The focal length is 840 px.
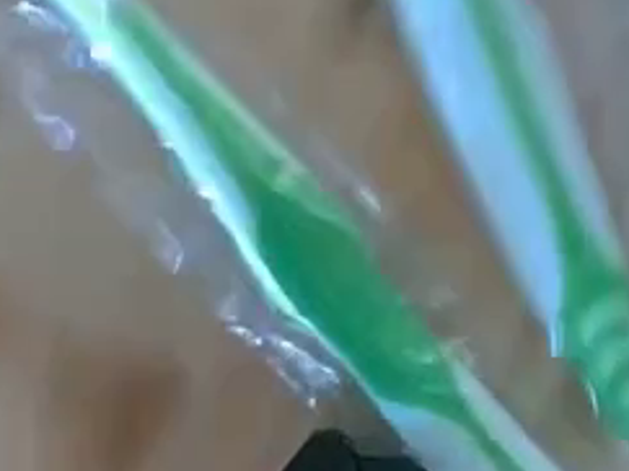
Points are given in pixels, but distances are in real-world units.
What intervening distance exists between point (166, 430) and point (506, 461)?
0.044m

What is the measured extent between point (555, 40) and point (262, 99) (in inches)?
1.37

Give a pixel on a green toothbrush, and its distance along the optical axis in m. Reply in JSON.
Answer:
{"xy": [335, 288], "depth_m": 0.100}

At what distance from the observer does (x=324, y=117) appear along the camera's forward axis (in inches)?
3.86

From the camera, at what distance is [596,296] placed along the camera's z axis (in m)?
0.109

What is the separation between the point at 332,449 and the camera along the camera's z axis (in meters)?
0.095

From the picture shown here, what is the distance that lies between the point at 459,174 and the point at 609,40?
23mm

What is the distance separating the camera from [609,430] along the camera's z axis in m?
0.113

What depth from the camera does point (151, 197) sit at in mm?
94

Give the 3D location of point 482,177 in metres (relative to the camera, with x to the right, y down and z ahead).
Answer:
(0.020, -0.007, 0.103)

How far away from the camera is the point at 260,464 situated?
102mm

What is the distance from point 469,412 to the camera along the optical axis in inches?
4.18

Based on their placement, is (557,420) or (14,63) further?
(557,420)

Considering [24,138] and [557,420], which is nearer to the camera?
[24,138]

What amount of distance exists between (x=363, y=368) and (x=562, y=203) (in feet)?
0.104

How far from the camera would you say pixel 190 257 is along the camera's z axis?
9.6cm

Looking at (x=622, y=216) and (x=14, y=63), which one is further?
(x=622, y=216)

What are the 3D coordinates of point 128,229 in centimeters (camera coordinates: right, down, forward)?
(-2.1, -0.1, 9.4)
